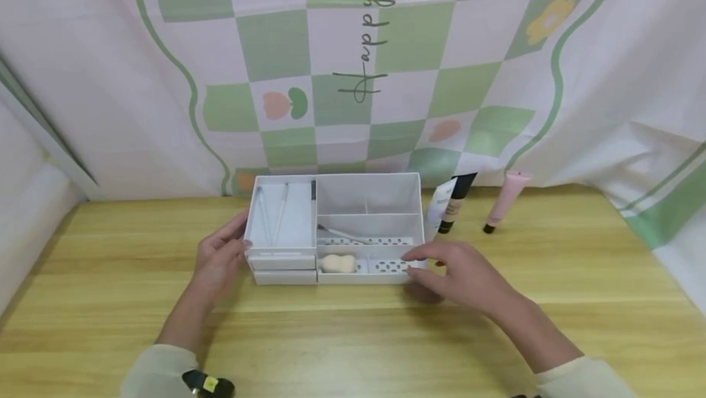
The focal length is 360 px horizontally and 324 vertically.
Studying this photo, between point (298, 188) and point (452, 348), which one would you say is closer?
point (452, 348)

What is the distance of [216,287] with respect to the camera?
43.2 cm

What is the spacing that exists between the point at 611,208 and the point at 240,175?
65.5 centimetres

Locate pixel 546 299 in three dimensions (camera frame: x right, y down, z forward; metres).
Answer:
(0.275, 0.161, 0.546)

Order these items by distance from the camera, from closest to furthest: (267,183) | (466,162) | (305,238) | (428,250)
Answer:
1. (428,250)
2. (305,238)
3. (267,183)
4. (466,162)

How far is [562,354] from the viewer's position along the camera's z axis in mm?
368

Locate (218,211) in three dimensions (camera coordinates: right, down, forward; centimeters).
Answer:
(-26.2, 2.7, 68.1)

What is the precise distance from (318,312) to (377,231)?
18.7 centimetres

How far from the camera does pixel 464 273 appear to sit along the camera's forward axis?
16.27 inches

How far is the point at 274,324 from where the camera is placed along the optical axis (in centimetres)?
49.6

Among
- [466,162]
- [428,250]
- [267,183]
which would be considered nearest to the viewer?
[428,250]

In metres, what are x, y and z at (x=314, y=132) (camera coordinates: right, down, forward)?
(-0.061, -0.115, 0.572)

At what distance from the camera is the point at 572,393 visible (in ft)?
1.114

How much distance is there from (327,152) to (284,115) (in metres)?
0.101

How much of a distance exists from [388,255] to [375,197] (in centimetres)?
11.0

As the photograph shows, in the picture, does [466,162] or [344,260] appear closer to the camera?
[344,260]

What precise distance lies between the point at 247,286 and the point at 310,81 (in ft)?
1.143

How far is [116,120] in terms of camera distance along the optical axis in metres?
0.521

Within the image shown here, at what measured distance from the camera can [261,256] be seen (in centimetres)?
47.9

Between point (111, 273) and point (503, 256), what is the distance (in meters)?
0.632

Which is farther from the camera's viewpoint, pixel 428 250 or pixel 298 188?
pixel 298 188

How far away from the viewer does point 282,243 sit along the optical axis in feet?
1.605

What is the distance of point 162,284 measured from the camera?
20.77 inches
